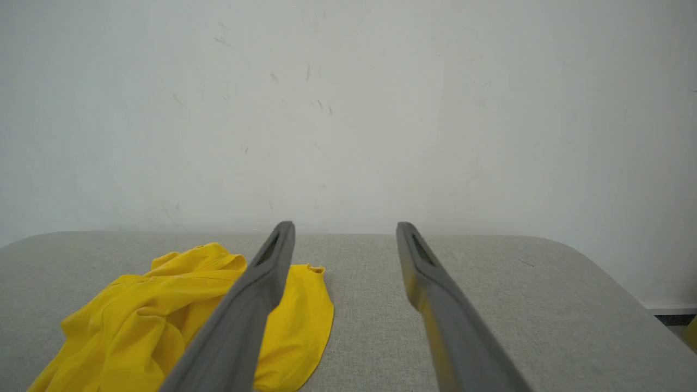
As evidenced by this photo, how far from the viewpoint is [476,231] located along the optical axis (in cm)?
57.1

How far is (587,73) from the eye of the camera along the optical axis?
1.459 ft

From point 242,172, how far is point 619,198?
770 millimetres

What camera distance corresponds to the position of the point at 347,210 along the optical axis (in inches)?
23.22

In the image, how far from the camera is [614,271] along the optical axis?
0.570 meters

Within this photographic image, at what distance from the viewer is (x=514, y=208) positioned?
1.786 ft

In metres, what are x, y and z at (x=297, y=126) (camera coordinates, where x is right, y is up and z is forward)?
(-0.104, 0.181, 0.530)

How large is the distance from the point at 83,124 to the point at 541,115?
0.942m

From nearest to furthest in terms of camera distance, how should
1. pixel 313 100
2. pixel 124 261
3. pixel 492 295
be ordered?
pixel 492 295 < pixel 124 261 < pixel 313 100

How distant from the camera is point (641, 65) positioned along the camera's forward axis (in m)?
0.429

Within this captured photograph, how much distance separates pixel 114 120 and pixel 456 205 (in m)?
0.750

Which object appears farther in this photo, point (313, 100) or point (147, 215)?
point (147, 215)

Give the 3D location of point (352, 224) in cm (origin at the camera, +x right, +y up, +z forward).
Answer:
(0.5, -1.6, 60.3)

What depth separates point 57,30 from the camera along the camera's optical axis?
499mm

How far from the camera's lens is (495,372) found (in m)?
0.056

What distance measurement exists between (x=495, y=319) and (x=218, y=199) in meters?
0.583

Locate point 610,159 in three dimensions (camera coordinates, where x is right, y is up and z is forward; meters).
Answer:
(0.488, 0.108, 0.489)

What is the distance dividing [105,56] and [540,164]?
878 mm

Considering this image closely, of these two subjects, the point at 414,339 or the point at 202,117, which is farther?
the point at 202,117

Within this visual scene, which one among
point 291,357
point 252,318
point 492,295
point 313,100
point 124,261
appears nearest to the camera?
point 252,318

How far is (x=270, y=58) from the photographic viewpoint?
1.601 ft

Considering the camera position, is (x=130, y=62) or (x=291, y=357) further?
(x=130, y=62)

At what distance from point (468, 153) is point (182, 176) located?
0.611m
